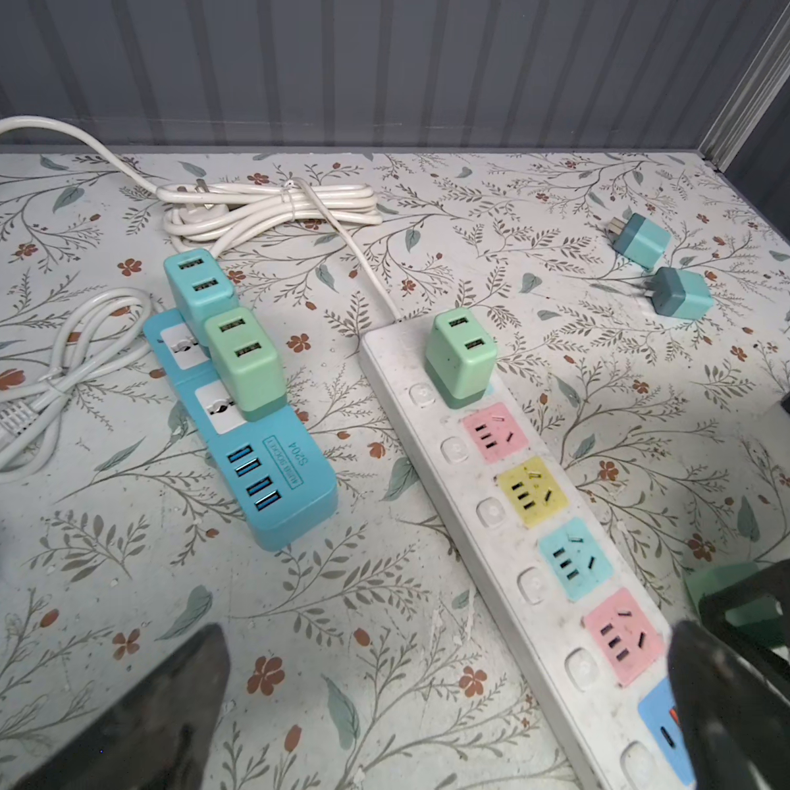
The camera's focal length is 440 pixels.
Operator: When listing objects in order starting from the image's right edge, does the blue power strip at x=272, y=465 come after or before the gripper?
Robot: After
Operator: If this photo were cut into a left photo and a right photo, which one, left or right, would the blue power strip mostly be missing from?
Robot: Right
